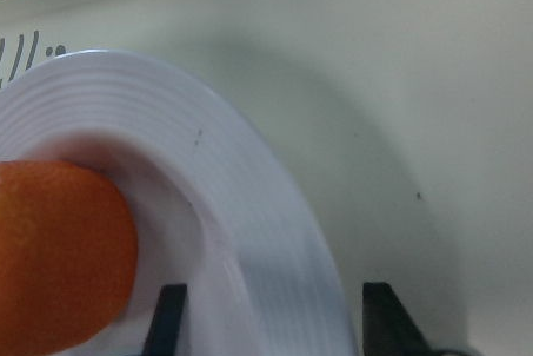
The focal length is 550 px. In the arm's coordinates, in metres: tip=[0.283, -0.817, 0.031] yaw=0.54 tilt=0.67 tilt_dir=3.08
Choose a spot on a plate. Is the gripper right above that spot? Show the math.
Plate: at (227, 228)
Spot straight below the gripper: (274, 314)
Offset right in the image ≈ -0.008 m
Offset up in the image ≈ 0.024 m
Image right, in the arm's axes = (cos(yaw), sin(yaw)) = (cos(0.54), sin(0.54)) = (0.858, 0.514)
Image up, in the arm's axes = (-sin(yaw), cos(yaw)) = (-0.514, 0.858)
Move = offset right × image right + offset up × image up = -0.008 × (0.858, 0.514) + 0.024 × (-0.514, 0.858) = (-0.019, 0.016) m
Target = tip + move = (0.283, -0.817) + (-0.019, 0.016) = (0.264, -0.801) m
Length of the move = √((-0.019)² + 0.016²) = 0.025 m
Lined up (within 0.02 m)? 0.025 ≥ 0.02, so no
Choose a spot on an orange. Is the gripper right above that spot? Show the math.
Orange: at (24, 246)
Spot straight below the gripper: (274, 314)
Offset right in the image ≈ -0.073 m
Offset up in the image ≈ 0.020 m
Image right, in the arm's axes = (cos(yaw), sin(yaw)) = (cos(0.54), sin(0.54)) = (0.858, 0.514)
Image up, in the arm's axes = (-sin(yaw), cos(yaw)) = (-0.514, 0.858)
Move = offset right × image right + offset up × image up = -0.073 × (0.858, 0.514) + 0.020 × (-0.514, 0.858) = (-0.073, -0.020) m
Target = tip + move = (0.283, -0.817) + (-0.073, -0.020) = (0.210, -0.837) m
Length of the move = √((-0.073)² + (-0.020)²) = 0.076 m
Lined up (within 0.02 m)? 0.076 ≥ 0.02, so no
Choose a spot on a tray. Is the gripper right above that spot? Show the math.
Tray: at (405, 28)
Spot straight below the gripper: (274, 314)
Offset right in the image ≈ 0.039 m
Offset up in the image ≈ 0.087 m
Image right, in the arm's axes = (cos(yaw), sin(yaw)) = (cos(0.54), sin(0.54)) = (0.858, 0.514)
Image up, in the arm's axes = (-sin(yaw), cos(yaw)) = (-0.514, 0.858)
Move = offset right × image right + offset up × image up = 0.039 × (0.858, 0.514) + 0.087 × (-0.514, 0.858) = (-0.011, 0.095) m
Target = tip + move = (0.283, -0.817) + (-0.011, 0.095) = (0.272, -0.722) m
Length of the move = √((-0.011)² + 0.095²) = 0.096 m
Lined up (within 0.02 m)? 0.096 ≥ 0.02, so no
